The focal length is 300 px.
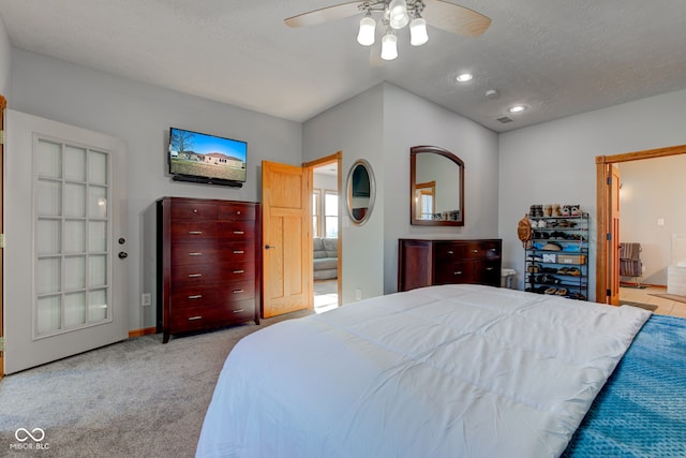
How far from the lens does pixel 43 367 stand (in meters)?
2.39

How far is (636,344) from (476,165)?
3.64m

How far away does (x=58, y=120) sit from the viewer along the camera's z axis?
9.18ft

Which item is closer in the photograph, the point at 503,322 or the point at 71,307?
the point at 503,322

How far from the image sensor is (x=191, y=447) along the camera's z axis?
154cm

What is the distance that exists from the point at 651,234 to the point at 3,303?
915cm

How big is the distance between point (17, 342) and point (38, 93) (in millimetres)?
2130

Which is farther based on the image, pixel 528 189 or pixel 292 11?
pixel 528 189

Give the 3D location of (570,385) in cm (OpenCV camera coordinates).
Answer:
(53, 37, 71)

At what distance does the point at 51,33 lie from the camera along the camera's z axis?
2414 mm

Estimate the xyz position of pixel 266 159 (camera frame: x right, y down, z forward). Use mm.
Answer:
(-1038, -943, 4086)

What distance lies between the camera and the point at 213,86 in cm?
329

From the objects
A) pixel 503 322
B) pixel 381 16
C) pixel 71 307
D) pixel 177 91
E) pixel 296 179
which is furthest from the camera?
pixel 296 179

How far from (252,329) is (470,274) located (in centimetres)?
245

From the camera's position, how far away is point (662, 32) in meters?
2.32

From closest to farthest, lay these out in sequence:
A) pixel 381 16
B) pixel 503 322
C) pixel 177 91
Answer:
pixel 503 322, pixel 381 16, pixel 177 91

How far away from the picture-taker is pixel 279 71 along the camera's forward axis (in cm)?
297

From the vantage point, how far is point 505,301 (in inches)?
60.0

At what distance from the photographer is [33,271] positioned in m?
2.42

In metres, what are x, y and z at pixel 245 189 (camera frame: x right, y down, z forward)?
(-1.26, -0.52, 3.93)

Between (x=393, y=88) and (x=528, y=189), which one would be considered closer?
(x=393, y=88)

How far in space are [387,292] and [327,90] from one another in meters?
2.32

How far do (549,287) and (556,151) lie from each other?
6.19 feet
